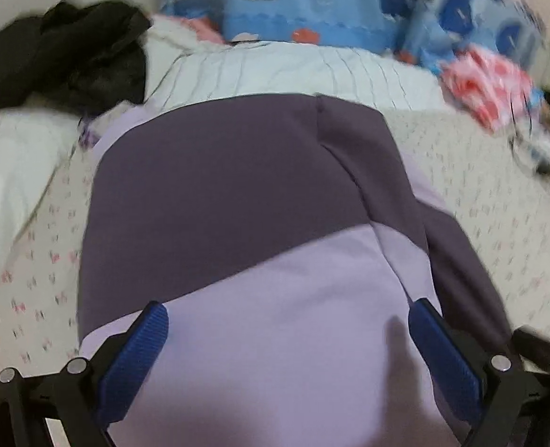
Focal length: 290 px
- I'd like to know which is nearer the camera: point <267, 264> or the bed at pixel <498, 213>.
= point <267, 264>
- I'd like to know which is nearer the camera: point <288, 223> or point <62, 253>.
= point <288, 223>
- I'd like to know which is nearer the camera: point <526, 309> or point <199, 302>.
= point <199, 302>
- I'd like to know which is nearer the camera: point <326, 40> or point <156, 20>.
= point <156, 20>
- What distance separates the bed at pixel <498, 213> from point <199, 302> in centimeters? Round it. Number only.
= 51
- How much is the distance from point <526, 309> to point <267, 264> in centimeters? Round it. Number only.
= 38
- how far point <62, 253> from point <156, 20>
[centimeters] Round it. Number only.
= 73
